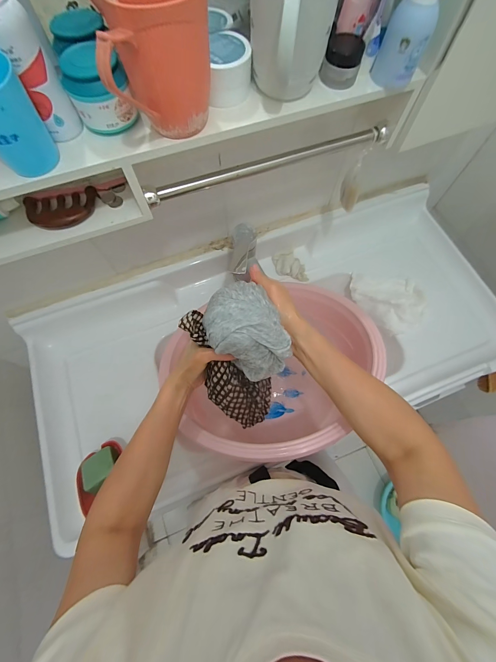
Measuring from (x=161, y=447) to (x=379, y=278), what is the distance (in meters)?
0.641

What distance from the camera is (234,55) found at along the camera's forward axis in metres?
0.311

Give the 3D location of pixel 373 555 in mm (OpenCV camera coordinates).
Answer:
(98, 175, 226)

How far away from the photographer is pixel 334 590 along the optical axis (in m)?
0.206

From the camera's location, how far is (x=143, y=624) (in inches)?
8.40

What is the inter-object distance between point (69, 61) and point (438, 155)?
755 mm

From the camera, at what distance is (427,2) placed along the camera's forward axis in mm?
294

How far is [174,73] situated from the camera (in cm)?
25.8

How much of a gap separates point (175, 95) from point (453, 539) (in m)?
0.446

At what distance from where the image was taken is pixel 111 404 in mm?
647

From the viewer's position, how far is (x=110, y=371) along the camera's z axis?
2.162 feet

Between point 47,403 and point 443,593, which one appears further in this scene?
point 47,403

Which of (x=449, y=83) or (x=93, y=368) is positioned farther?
(x=93, y=368)

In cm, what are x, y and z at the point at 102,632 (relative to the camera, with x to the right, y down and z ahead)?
(-10.7, 22.2, 21.2)

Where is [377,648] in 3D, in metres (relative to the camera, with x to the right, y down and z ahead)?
(0.076, 0.186, 0.169)

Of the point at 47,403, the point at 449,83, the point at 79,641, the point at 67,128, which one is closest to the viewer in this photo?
the point at 79,641

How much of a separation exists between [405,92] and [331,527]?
0.526 metres

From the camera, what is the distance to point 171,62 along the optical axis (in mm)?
250

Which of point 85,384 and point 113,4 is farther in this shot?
point 85,384

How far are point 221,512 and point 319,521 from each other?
0.123 meters

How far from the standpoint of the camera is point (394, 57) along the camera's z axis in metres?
0.327

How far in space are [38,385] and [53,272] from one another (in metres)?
0.267

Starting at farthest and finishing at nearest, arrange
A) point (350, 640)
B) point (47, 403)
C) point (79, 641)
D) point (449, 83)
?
1. point (47, 403)
2. point (449, 83)
3. point (79, 641)
4. point (350, 640)
